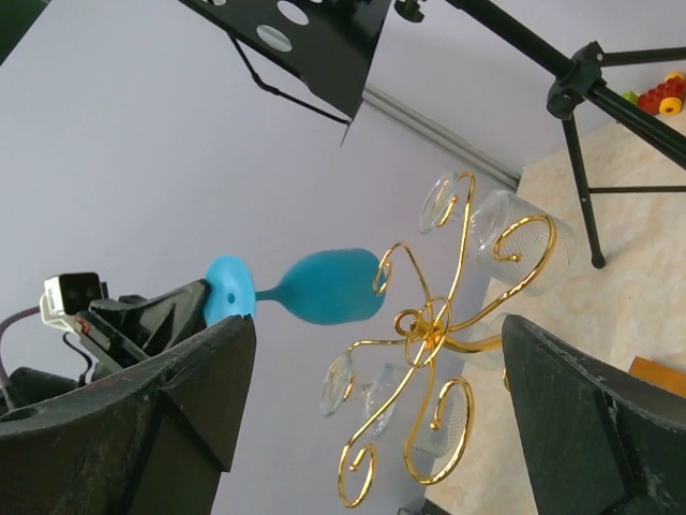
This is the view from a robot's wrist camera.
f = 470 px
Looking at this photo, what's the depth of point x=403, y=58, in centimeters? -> 85.5
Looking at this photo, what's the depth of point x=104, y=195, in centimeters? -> 80.1
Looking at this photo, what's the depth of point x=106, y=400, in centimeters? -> 8.2
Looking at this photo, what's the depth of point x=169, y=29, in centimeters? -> 88.1
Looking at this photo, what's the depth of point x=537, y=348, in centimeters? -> 11.2
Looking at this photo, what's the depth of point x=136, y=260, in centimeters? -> 79.6
